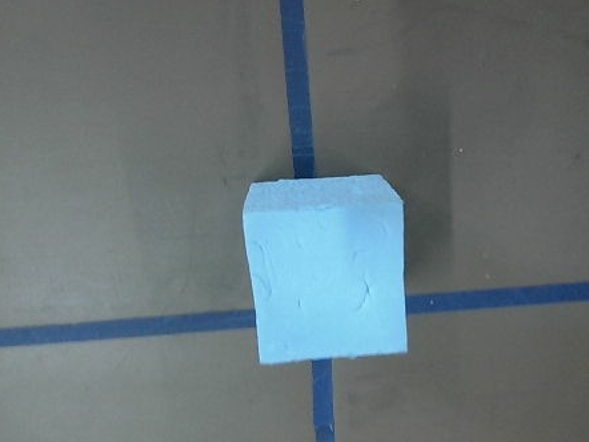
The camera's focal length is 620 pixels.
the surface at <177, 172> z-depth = 0.281 m
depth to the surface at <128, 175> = 0.281 m
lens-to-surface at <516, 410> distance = 0.312 m
